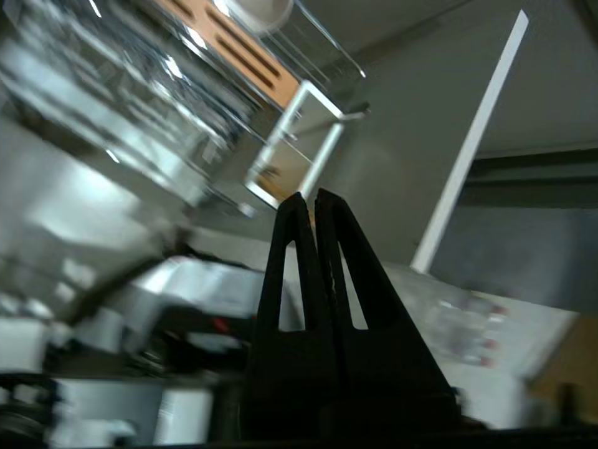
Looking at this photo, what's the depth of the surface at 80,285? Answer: 89.1 centimeters.
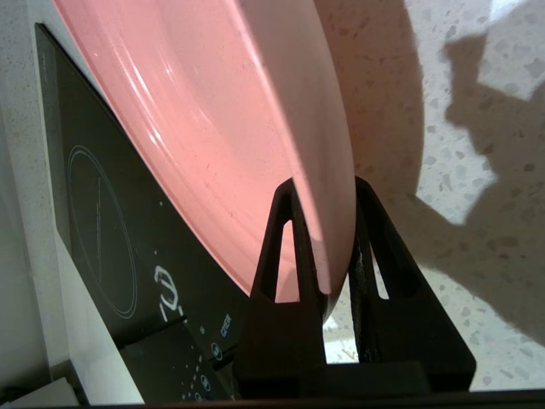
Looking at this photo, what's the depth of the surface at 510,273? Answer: 10.4 centimeters.
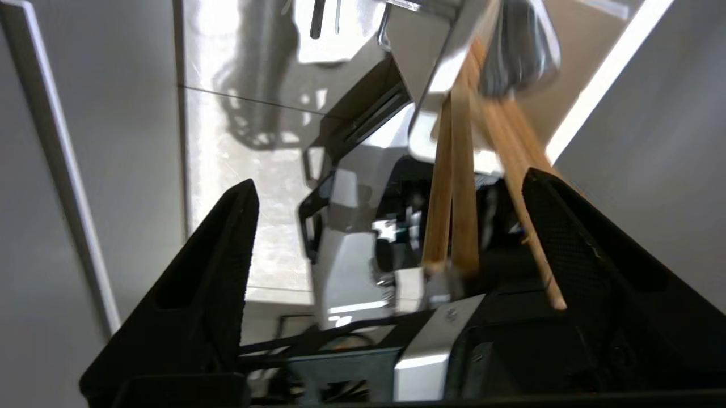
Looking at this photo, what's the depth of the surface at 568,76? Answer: 16.6 centimeters.
